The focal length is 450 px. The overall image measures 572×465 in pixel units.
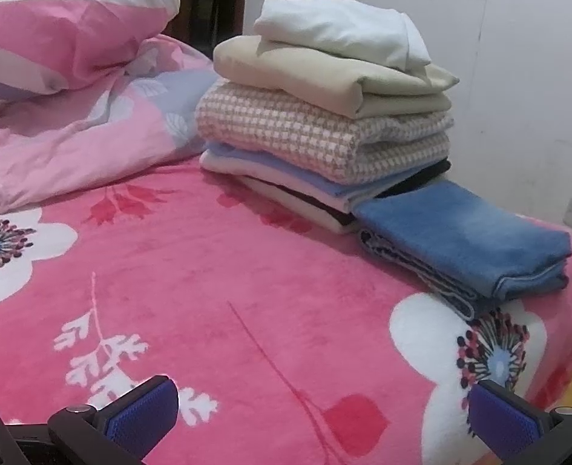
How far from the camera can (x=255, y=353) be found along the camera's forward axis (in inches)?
13.84

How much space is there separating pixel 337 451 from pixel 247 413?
0.07m

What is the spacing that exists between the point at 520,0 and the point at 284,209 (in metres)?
1.08

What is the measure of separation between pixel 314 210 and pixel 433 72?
9.25 inches

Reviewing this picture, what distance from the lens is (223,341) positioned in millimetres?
361

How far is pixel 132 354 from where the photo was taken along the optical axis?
337mm

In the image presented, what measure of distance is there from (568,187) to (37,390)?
1.35 meters

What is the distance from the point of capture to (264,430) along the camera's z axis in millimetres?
286

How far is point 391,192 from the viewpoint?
53.8 cm

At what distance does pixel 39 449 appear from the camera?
3.14 inches

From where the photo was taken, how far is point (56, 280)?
16.84 inches

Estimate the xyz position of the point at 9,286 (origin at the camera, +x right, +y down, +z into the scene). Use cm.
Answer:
(-29.3, 5.0, 41.4)

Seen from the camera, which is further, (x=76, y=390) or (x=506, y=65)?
(x=506, y=65)

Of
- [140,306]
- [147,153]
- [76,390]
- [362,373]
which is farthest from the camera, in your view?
[147,153]

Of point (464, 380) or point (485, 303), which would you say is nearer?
point (464, 380)

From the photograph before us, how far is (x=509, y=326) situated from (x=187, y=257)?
345mm

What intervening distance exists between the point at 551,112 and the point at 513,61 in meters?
0.19

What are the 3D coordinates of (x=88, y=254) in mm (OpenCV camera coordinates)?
(-222, 21, 476)

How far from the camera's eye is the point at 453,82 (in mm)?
549

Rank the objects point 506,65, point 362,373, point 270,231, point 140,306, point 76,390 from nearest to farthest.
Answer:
point 76,390 < point 362,373 < point 140,306 < point 270,231 < point 506,65

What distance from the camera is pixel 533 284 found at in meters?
0.40

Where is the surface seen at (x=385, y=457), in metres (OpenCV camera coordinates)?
(0.070, 0.159, 0.289)

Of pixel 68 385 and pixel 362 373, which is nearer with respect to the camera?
pixel 68 385
